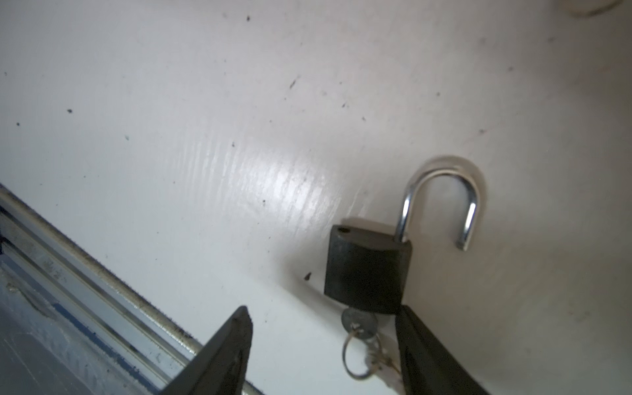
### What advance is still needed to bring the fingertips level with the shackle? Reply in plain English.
The forward distance from the fingertips along the approach axis to the shackle is 1.2 cm.

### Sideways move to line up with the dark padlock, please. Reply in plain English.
The sideways correction needed to align the end effector with the dark padlock is 1.8 cm to the right.

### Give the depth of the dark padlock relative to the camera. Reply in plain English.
The dark padlock sits 8.6 cm from the camera.

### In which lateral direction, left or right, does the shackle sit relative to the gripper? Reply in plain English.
To line up with the shackle, the gripper must shift right.

